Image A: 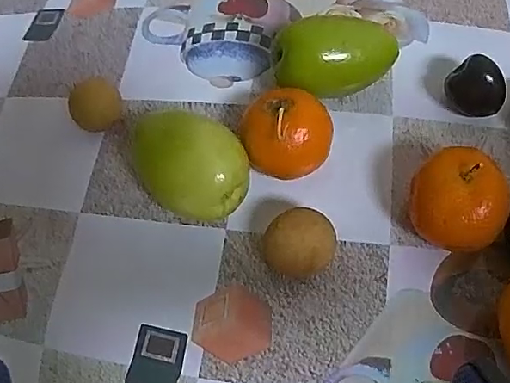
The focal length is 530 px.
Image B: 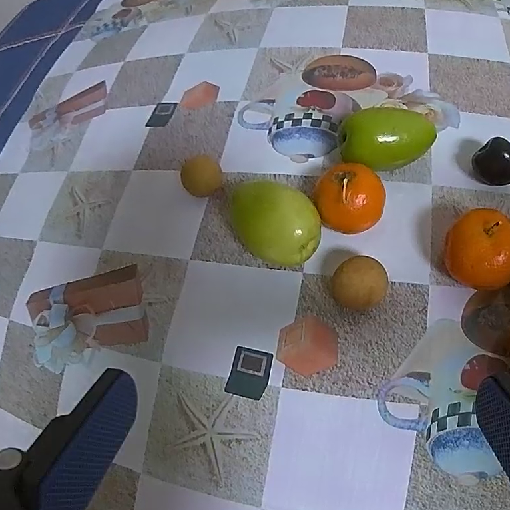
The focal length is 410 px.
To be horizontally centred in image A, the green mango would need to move left.
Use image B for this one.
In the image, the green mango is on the right.
